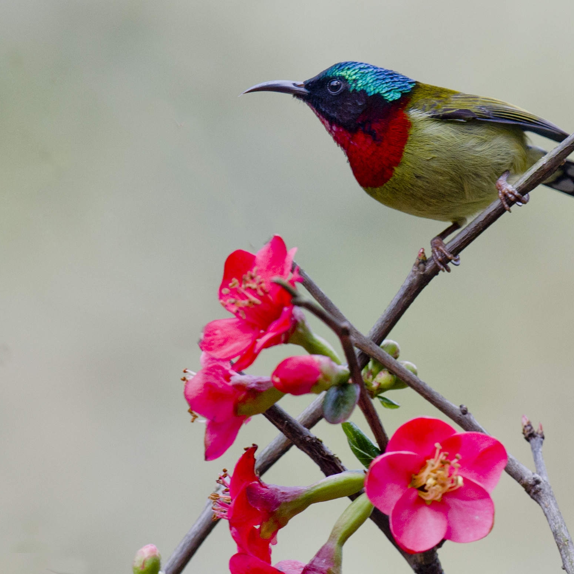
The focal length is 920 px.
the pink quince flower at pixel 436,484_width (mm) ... 33
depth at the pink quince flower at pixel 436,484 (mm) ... 216
